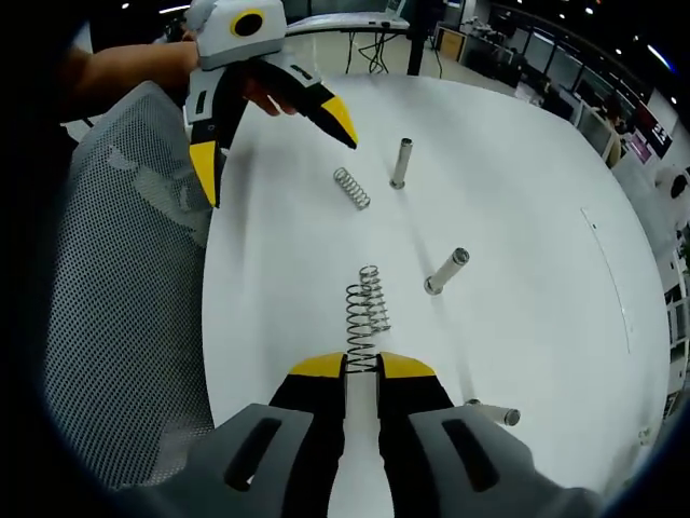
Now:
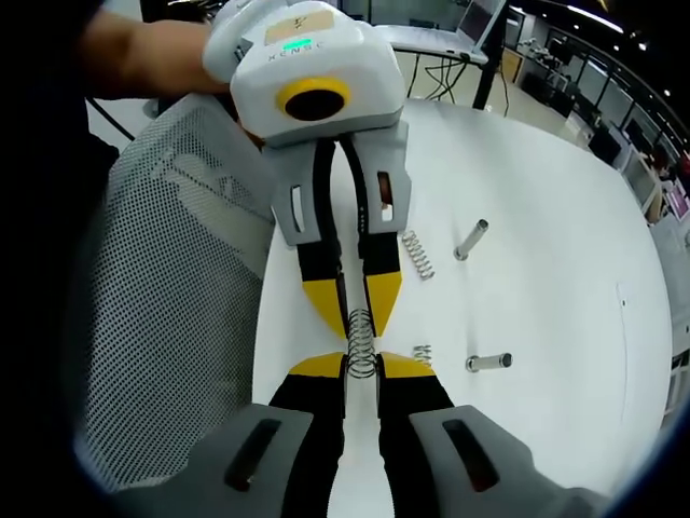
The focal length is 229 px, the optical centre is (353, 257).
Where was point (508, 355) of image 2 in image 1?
[460, 250]
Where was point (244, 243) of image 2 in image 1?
[192, 215]
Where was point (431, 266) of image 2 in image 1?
[367, 195]
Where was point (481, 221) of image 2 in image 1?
[405, 139]
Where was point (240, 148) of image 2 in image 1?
[184, 130]
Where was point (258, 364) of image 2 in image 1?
[206, 320]
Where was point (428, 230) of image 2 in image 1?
[361, 168]
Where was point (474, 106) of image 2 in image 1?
[408, 73]
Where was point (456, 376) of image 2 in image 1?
[416, 299]
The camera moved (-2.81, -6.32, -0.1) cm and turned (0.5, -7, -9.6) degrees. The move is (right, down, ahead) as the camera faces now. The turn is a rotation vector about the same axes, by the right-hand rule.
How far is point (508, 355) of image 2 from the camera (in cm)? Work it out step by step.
In image 1: (460, 250)
Lens distortion: too large to triangulate
Estimated depth ≈ 12.8 cm
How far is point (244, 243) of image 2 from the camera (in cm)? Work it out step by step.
In image 1: (192, 215)
Lens distortion: too large to triangulate
Estimated depth ≈ 25.4 cm
